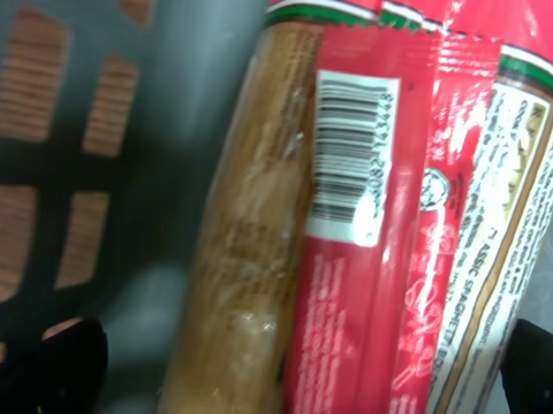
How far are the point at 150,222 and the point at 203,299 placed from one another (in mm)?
61

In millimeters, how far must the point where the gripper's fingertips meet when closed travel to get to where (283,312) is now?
31

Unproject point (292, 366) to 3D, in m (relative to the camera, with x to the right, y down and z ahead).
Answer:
(0.003, 0.028, 0.066)

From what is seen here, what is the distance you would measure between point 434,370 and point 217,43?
0.362 ft

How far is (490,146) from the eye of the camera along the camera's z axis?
6.3cm

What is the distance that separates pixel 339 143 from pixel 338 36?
0.77 inches

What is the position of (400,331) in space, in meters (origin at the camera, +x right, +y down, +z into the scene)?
(0.021, 0.021, 0.062)

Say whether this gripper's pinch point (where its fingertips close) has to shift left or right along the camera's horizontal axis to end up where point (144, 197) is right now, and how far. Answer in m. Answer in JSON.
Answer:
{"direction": "left", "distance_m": 0.048}

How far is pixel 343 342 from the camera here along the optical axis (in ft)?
0.206

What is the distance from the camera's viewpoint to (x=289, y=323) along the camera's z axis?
0.222 feet

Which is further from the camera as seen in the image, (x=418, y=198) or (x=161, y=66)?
(x=161, y=66)

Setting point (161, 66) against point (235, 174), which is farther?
point (161, 66)

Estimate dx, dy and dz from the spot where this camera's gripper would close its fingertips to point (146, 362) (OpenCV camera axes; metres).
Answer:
(-0.048, 0.019, 0.033)

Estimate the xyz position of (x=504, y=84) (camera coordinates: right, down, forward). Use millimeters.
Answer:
(40, -21, 62)

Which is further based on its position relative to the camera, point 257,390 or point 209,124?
point 209,124

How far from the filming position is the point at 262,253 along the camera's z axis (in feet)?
0.227

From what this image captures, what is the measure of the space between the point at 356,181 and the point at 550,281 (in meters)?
0.083

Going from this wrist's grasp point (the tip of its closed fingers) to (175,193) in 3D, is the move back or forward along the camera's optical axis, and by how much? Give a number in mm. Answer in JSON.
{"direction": "forward", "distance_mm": 32}

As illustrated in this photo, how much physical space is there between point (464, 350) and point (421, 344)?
0.042ft

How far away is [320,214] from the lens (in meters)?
0.064

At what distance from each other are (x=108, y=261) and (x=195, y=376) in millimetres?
64

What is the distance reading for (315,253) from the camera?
0.064 meters

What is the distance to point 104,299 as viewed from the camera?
12.3 cm

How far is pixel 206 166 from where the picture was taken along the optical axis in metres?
0.127

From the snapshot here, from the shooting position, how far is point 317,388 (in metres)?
0.064
